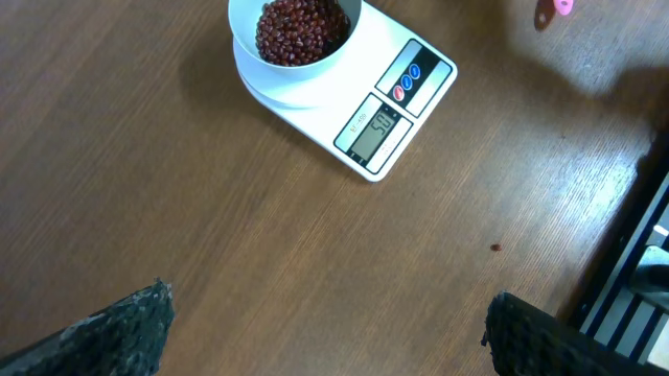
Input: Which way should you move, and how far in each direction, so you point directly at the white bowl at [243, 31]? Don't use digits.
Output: left nine centimetres, up six centimetres
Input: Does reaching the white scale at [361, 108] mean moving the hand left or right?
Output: right
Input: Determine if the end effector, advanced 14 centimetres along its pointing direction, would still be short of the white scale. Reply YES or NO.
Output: YES
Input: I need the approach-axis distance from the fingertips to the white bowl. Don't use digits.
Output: twenty-eight centimetres
